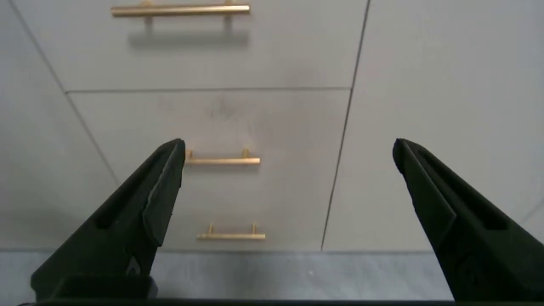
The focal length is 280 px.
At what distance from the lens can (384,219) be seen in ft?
2.137

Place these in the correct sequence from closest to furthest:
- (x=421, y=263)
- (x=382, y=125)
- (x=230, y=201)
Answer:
(x=382, y=125), (x=230, y=201), (x=421, y=263)

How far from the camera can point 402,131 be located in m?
0.458

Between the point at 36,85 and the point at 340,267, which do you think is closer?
the point at 36,85

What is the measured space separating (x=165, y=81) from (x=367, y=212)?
0.494 meters

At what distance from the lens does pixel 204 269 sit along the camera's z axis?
777mm

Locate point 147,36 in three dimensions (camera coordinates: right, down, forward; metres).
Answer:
(-0.150, -0.142, 0.340)

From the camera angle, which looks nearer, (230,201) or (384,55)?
(384,55)

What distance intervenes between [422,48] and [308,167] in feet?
0.842

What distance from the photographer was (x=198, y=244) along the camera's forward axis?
74.0 cm

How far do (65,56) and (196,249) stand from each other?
59.7 cm

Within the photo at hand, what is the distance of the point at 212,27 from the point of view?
1.100 feet

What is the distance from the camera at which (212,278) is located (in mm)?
760

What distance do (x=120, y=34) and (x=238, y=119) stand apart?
0.188 metres

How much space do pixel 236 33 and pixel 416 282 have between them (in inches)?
30.09

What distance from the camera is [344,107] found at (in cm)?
42.2

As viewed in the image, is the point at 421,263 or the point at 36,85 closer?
the point at 36,85

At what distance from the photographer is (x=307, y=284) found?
2.439ft

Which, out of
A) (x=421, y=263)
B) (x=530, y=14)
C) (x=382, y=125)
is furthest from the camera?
(x=421, y=263)

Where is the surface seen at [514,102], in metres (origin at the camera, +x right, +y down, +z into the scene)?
(0.371, -0.076, 0.420)

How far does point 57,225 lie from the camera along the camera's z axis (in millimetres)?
667

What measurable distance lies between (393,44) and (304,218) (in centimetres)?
41.2

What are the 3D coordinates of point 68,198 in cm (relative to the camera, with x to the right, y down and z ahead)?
(-42.2, 9.7, 58.2)
